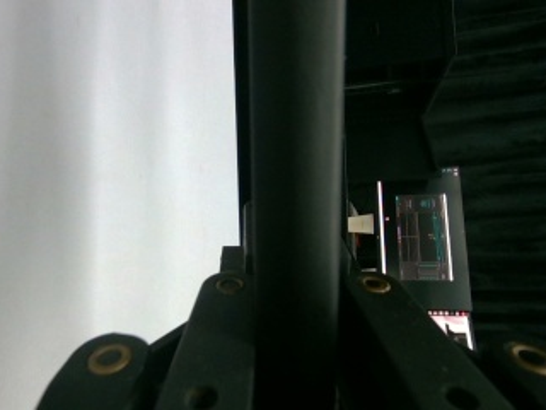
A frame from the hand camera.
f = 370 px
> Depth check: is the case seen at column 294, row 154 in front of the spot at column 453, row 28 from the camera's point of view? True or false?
true
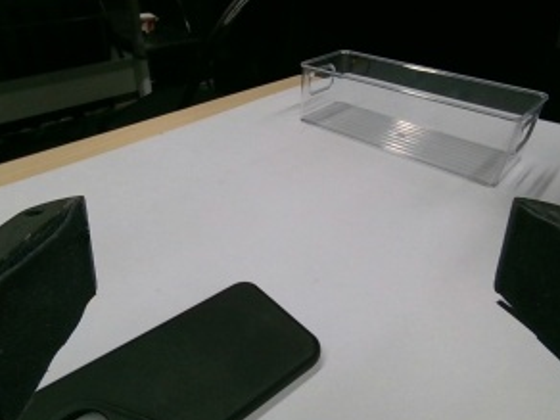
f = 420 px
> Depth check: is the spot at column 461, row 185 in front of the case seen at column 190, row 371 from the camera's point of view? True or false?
false
